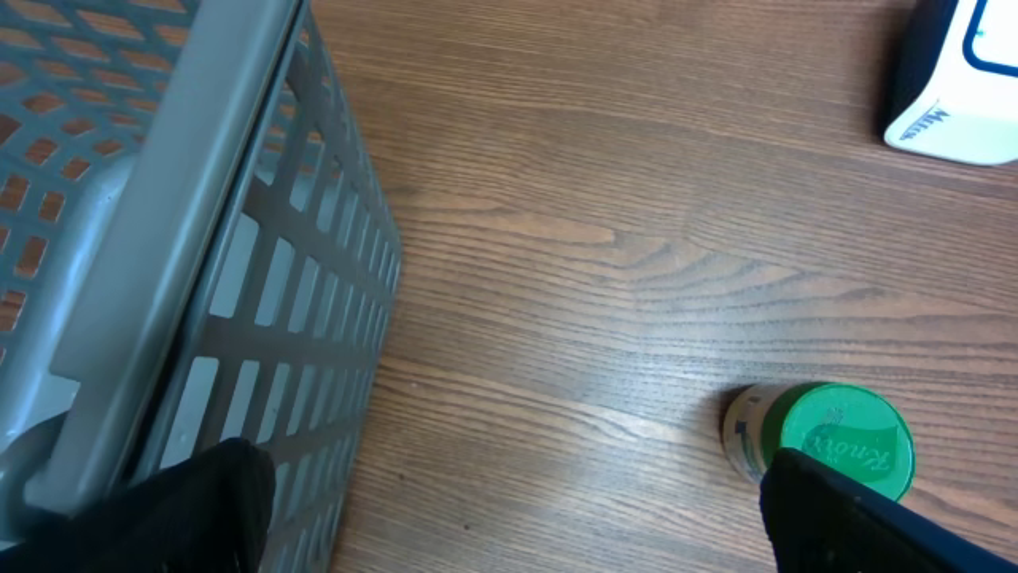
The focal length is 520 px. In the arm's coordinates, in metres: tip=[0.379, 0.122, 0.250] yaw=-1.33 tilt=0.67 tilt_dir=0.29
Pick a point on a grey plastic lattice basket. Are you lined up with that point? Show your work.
Grey plastic lattice basket: at (199, 255)
Going straight down, the gripper lands at: (521, 420)
Offset right in the picture ≈ -0.050 m
Offset up in the picture ≈ 0.035 m
Picture right, in the arm's axes = (cos(yaw), sin(yaw)) = (cos(-1.33), sin(-1.33)) = (0.238, -0.971)
Picture up, in the arm's axes = (-sin(yaw), cos(yaw)) = (0.971, 0.238)
Move = offset right × picture right + offset up × picture up = -0.050 × (0.238, -0.971) + 0.035 × (0.971, 0.238) = (0.022, 0.057) m
Target = tip + move = (0.379, 0.122) + (0.022, 0.057) = (0.401, 0.179) m
Length of the move = √(0.022² + 0.057²) = 0.061 m
Lined up (within 0.02 m)? 0.061 ≥ 0.02, so no
